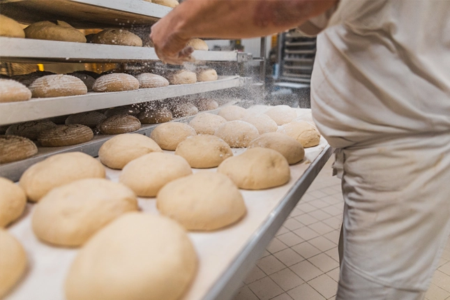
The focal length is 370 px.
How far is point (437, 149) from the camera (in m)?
0.85
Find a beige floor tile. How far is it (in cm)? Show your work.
Position in the image: (287, 279)
Endpoints: (270, 275), (303, 282)
Apparent size = √((303 − 270)² + (282 − 275)²) = 34 px
Real size ≈ 13.4 cm
Depth = focal length × real size / apparent size = 370 × 13.4 / 34 = 145.8 cm
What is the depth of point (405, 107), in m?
0.83
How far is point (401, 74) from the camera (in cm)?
82.2
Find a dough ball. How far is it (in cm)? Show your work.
Position in the image: (80, 210)
Endpoints: (33, 228), (132, 190)
Apparent size = √((132 − 33)² + (228 − 190)²) = 106 px
Real size ≈ 20.0 cm
Depth = focal length × real size / apparent size = 370 × 20.0 / 106 = 69.8 cm
